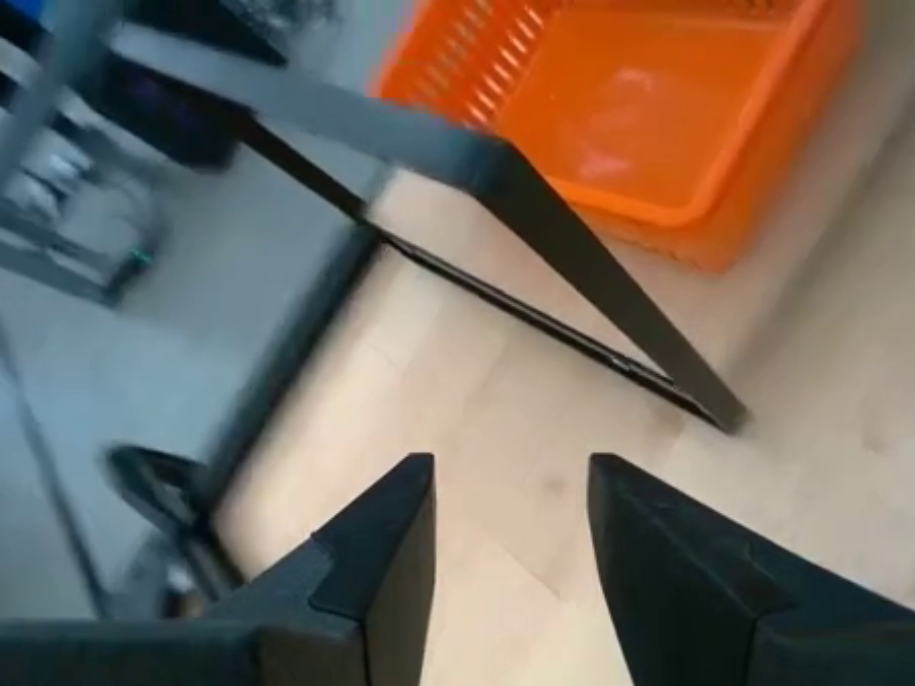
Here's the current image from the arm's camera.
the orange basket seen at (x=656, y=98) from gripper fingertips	8.9 inches.
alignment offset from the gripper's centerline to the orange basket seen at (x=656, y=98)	Right 3.0 inches, then up 2.7 inches.
